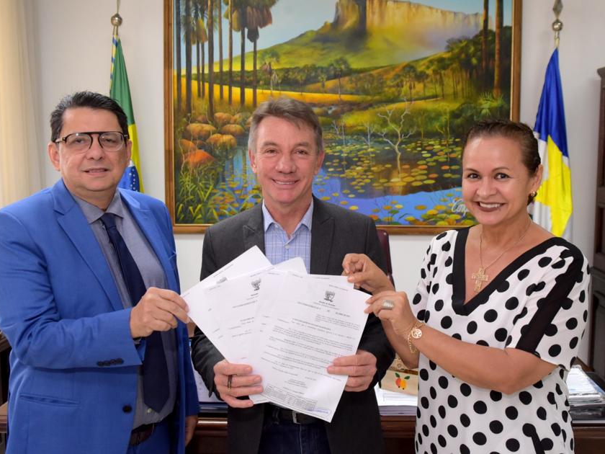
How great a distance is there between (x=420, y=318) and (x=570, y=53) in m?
3.26

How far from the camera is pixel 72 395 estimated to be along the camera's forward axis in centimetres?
150

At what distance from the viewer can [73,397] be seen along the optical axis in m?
1.50

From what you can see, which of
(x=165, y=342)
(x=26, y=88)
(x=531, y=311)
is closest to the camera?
(x=531, y=311)

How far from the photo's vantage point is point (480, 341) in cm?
142

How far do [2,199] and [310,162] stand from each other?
2.85m

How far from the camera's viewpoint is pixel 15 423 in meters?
1.50

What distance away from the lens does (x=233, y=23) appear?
4.12m

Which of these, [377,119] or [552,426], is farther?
[377,119]

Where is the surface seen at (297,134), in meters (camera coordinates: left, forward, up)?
(0.02, 1.61, 0.26)

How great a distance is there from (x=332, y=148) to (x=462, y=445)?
2.96 metres

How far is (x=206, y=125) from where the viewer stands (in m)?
4.22

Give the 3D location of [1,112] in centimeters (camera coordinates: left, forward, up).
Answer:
(195, 371, 74)

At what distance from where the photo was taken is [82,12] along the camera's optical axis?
4233 millimetres

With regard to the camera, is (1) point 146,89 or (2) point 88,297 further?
(1) point 146,89

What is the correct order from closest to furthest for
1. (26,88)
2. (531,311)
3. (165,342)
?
(531,311), (165,342), (26,88)

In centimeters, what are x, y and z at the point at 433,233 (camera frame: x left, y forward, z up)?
(-99, 425, -5)

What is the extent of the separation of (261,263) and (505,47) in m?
3.36

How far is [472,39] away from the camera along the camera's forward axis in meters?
4.07

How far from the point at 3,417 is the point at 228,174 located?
261 cm

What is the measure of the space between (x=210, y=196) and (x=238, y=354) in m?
2.90

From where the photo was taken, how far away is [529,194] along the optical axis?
1496 millimetres
